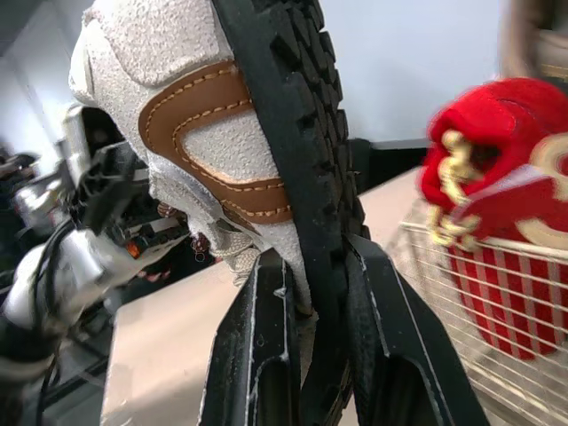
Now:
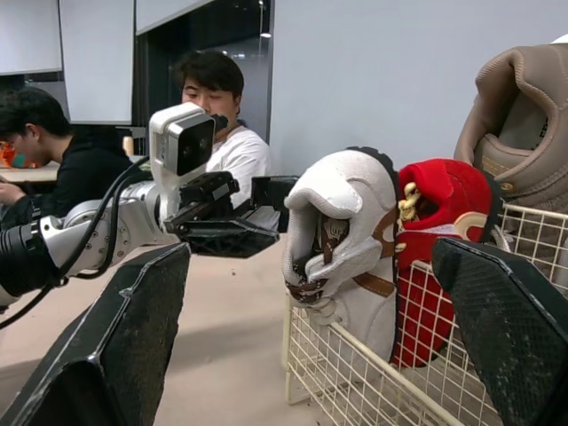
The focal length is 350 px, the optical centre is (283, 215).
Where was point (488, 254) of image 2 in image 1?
on the gripper
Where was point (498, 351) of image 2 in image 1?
on the gripper
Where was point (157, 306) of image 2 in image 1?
on the gripper
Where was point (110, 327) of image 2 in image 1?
on the gripper
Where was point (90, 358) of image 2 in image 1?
on the gripper
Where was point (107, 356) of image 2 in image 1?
on the gripper
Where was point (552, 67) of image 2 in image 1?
out of view
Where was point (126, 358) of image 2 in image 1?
on the gripper
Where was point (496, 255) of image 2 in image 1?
on the gripper
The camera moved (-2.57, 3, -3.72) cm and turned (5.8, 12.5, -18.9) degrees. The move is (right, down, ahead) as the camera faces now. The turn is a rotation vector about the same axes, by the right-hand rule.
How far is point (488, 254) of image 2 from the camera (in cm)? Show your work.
In image 1: it moves with the camera, so can't triangulate
Estimated depth: about 7.8 cm
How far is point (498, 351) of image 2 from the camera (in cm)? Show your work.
In image 1: it moves with the camera, so can't triangulate
Estimated depth: about 7.2 cm
